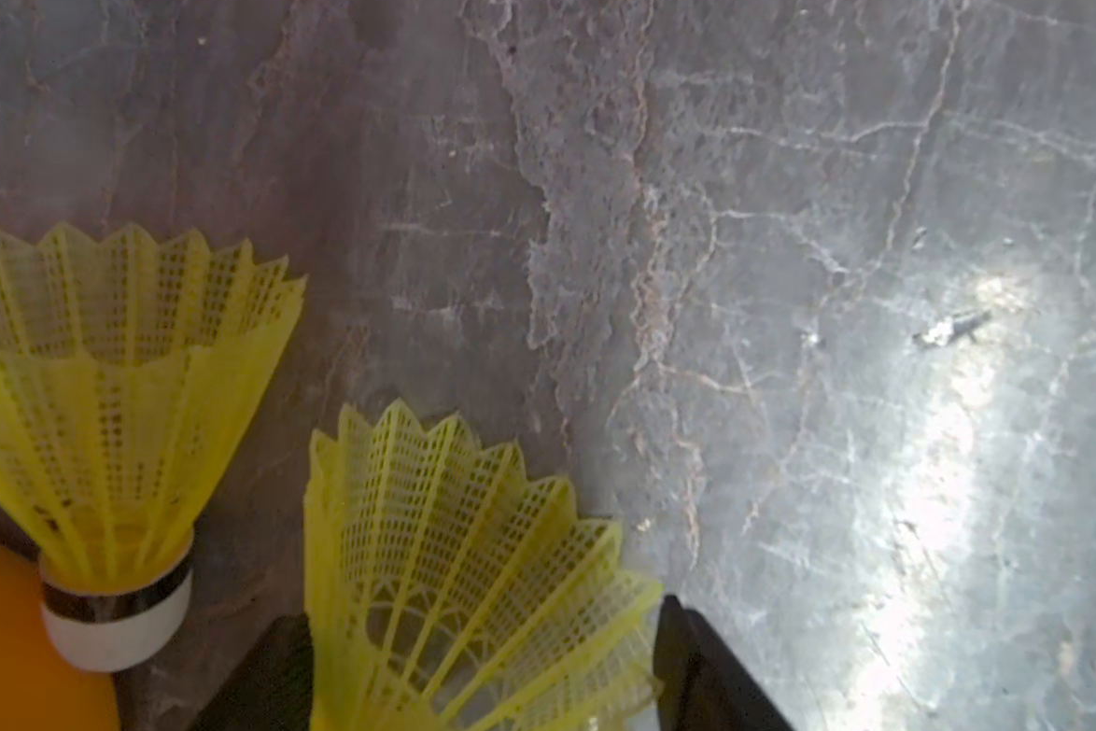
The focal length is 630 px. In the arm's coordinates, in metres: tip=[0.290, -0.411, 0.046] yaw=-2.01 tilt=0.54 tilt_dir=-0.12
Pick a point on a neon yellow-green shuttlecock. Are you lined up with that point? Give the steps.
Neon yellow-green shuttlecock: at (478, 612)
Going straight down, the gripper lands at: (513, 572)
Gap right in the image ≈ -0.006 m
Gap up in the image ≈ -0.006 m
Image right, in the arm's axes = (cos(yaw), sin(yaw)) = (cos(-2.01), sin(-2.01)) = (-0.425, -0.905)
Image up, in the arm's axes = (-sin(yaw), cos(yaw)) = (0.905, -0.425)
Move = gap right * image right + gap up * image up = -0.006 * (-0.425, -0.905) + (-0.006) * (0.905, -0.425) = (-0.003, 0.008) m
Goal = tip + move = (0.290, -0.411) + (-0.003, 0.008) = (0.287, -0.403) m
Distance to move = sqrt((-0.003)^2 + 0.008^2) = 0.009 m
Lined up (within 0.02 m)? 0.009 < 0.02, so yes
